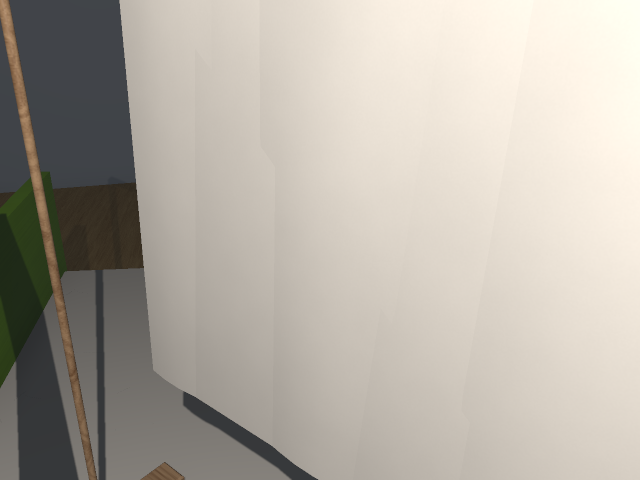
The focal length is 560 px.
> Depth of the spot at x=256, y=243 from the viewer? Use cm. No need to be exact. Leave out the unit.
24
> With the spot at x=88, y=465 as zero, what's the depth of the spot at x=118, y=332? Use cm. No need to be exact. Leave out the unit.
32
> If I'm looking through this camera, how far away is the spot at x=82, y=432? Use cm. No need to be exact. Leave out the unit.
45
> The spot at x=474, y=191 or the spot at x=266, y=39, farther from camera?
spot at x=266, y=39
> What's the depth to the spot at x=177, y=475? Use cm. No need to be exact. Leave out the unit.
55
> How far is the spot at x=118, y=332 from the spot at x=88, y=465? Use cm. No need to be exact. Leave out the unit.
34
